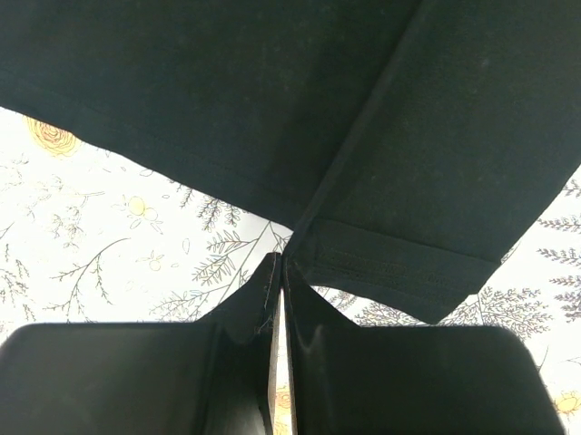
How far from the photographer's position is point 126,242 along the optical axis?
23.1 centimetres

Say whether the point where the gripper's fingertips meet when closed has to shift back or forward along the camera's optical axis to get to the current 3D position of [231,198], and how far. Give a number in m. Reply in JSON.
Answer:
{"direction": "forward", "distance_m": 0.057}

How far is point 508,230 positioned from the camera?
7.38 inches

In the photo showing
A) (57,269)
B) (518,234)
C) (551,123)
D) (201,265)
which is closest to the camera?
(551,123)

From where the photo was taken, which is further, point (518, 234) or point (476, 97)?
point (518, 234)

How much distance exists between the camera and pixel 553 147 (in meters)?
0.167

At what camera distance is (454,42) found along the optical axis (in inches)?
6.13

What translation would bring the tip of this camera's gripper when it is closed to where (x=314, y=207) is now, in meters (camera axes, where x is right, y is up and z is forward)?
(0.019, 0.025, 0.050)

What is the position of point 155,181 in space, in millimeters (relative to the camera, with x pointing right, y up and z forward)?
(-76, 23, 210)

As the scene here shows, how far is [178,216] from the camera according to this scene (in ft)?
0.712

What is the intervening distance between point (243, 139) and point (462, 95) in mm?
109

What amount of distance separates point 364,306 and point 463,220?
0.078m

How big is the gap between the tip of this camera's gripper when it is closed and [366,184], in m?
0.071

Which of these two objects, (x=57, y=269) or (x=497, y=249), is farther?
(x=57, y=269)

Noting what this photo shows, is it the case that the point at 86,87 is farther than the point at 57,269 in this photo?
No

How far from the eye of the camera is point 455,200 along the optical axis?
0.185 m

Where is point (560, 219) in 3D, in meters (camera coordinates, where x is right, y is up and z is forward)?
(0.143, 0.001, 0.182)

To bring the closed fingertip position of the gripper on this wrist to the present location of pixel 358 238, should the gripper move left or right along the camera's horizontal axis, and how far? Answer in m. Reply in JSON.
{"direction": "right", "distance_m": 0.043}

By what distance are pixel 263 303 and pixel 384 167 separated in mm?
118

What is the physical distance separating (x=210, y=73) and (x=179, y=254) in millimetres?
112

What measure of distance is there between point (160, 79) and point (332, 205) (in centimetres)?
11.3

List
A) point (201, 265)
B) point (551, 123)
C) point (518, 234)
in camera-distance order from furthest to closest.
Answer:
point (201, 265)
point (518, 234)
point (551, 123)

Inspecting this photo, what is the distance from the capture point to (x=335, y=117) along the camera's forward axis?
0.584 feet

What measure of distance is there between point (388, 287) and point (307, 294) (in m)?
0.126

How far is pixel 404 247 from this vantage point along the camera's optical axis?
198 mm

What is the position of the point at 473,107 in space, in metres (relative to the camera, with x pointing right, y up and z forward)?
(0.089, 0.053, 0.165)

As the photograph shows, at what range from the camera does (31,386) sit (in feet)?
0.099
